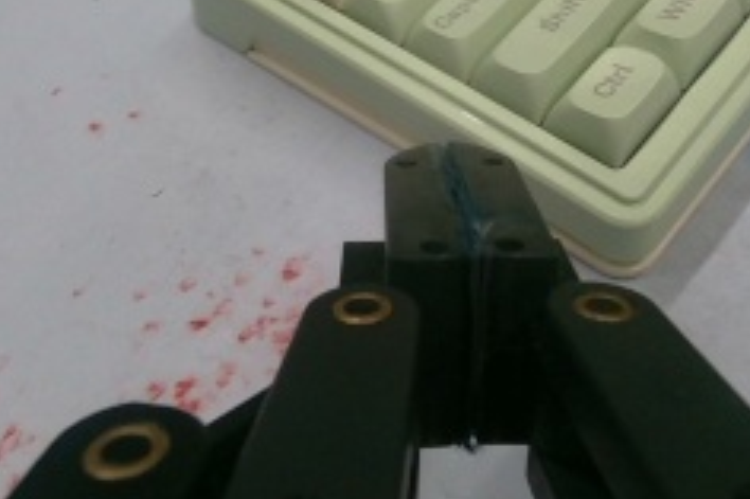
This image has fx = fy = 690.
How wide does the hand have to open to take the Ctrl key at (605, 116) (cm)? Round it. 2
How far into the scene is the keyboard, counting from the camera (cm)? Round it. 14
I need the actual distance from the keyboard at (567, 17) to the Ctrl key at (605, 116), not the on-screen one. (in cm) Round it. 3
